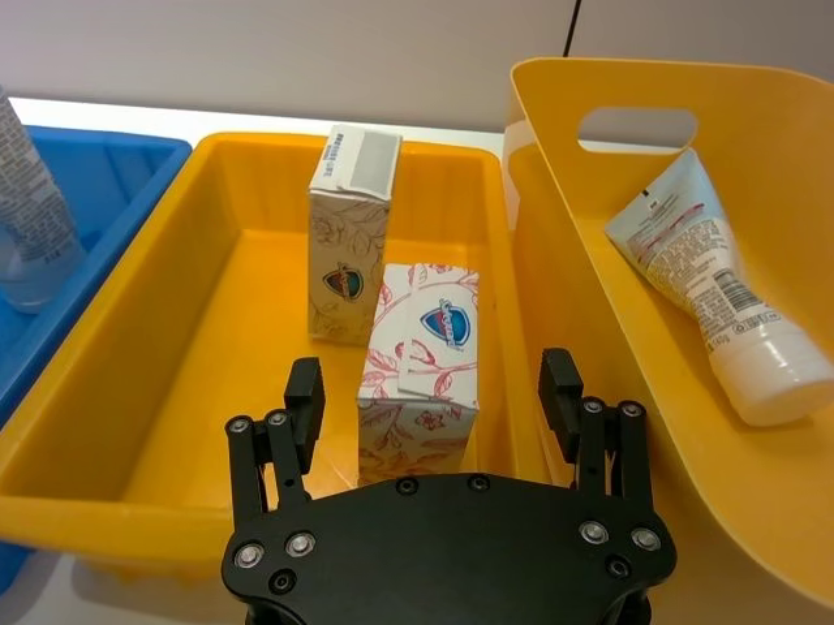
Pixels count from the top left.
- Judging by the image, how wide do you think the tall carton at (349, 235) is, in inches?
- about 1.3 inches
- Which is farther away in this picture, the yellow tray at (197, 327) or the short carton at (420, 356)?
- the yellow tray
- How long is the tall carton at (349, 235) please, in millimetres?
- about 112 millimetres
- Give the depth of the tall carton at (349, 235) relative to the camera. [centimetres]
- about 22.5 centimetres
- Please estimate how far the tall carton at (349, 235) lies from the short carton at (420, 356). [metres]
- about 0.094 metres
